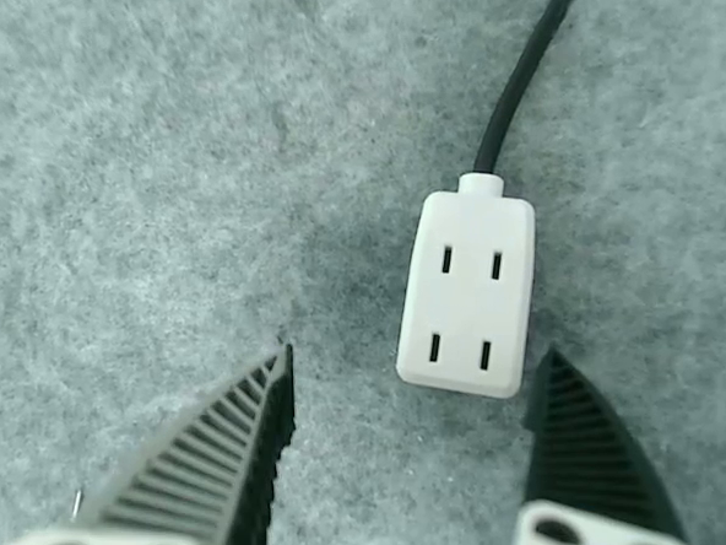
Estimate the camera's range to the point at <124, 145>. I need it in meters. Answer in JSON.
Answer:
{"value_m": 0.18}
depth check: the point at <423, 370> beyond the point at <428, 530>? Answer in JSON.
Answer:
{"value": false}
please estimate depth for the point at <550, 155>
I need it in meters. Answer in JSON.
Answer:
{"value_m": 0.15}
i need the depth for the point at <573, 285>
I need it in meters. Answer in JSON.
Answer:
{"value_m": 0.15}
